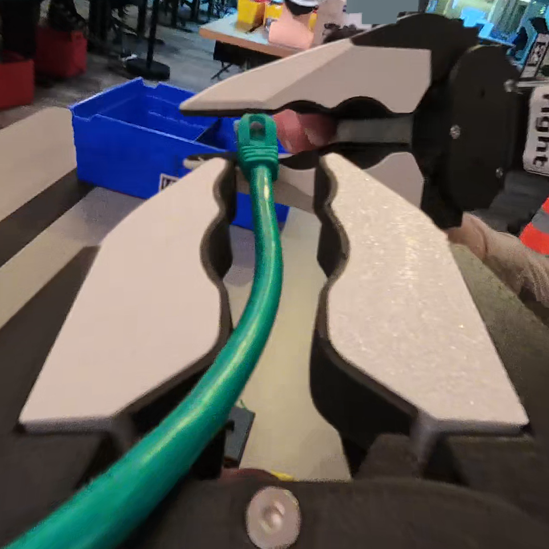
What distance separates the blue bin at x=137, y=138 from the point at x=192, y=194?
~0.479 m
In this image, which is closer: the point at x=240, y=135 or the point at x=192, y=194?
The point at x=192, y=194 is closer.
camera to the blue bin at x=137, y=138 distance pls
The camera is 0.537 m from the blue bin at x=137, y=138.
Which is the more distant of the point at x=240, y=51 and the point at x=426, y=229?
The point at x=240, y=51, it's more distant.
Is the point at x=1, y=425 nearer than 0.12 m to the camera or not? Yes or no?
Yes
